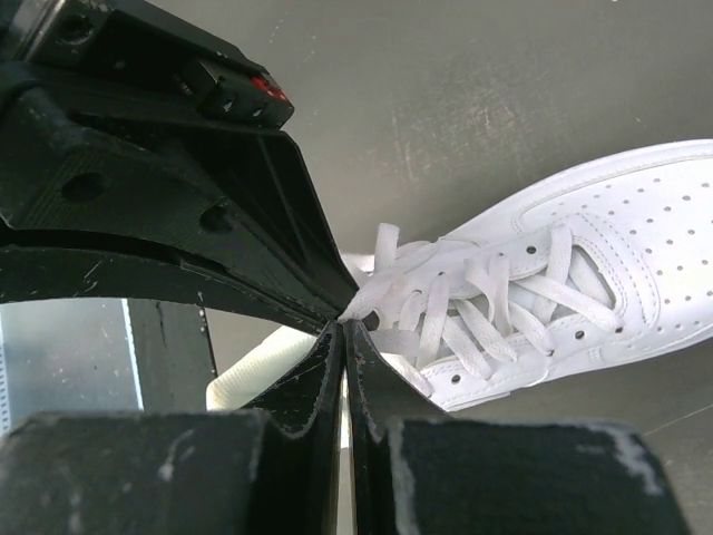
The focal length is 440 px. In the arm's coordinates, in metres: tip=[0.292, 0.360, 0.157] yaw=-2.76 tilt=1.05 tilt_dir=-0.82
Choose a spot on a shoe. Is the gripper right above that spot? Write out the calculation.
Shoe: at (583, 273)
Spot straight below the gripper: (395, 325)
Error right in the picture ≈ 0.069 m
Error up in the picture ≈ 0.021 m
Picture right, in the arm's axes = (cos(yaw), sin(yaw)) = (cos(-2.76), sin(-2.76)) = (-0.928, -0.372)
Picture up, in the arm's axes = (-sin(yaw), cos(yaw)) = (0.372, -0.928)
Move = error right * picture right + error up * picture up = 0.069 * (-0.928, -0.372) + 0.021 * (0.372, -0.928) = (-0.056, -0.045) m
Goal = tip + move = (0.292, 0.360) + (-0.056, -0.045) = (0.236, 0.315) m
Distance to move = sqrt((-0.056)^2 + (-0.045)^2) = 0.072 m
Lined up (within 0.02 m)? 0.072 >= 0.02, so no
